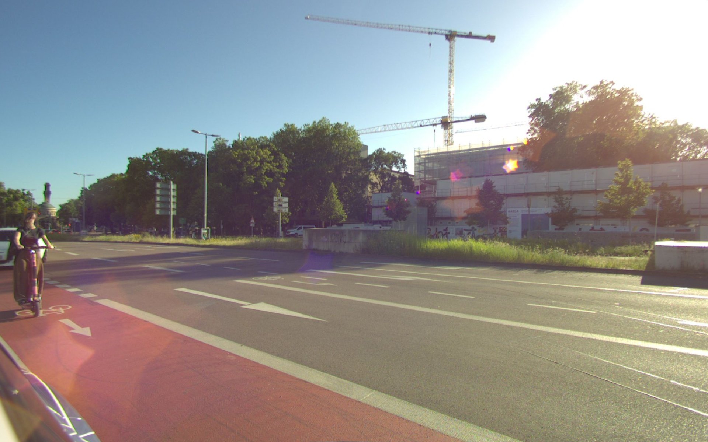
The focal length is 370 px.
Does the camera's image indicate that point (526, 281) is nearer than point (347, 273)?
Yes

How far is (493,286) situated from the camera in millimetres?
8386

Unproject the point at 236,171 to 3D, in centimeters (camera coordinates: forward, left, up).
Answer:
(6029, 1835, 772)

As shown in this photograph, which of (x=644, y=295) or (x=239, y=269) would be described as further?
(x=239, y=269)

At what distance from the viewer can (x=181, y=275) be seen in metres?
11.2

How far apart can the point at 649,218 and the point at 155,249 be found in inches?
1854

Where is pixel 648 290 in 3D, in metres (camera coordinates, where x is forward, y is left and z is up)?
(7.54, -6.16, -1.41)

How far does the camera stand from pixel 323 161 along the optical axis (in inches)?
3128

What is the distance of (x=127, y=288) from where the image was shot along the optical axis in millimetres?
9048

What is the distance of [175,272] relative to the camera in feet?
40.0

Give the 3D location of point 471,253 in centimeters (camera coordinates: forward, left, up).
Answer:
(1317, -440, -116)

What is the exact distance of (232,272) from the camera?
11.9 metres

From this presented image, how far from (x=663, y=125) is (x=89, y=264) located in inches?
2818

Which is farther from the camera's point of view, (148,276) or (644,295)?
(148,276)

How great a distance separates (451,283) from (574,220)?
1514 inches

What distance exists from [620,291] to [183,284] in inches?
390

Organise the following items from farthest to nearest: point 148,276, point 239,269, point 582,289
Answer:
point 239,269
point 148,276
point 582,289

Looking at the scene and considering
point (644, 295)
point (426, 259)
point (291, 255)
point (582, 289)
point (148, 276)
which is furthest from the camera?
point (291, 255)

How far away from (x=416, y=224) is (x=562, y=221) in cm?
1588

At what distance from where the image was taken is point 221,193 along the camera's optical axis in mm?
60932

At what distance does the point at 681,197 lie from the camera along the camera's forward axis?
3492 cm

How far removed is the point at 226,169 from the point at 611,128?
5767 centimetres

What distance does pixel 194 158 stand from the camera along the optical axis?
78457 millimetres
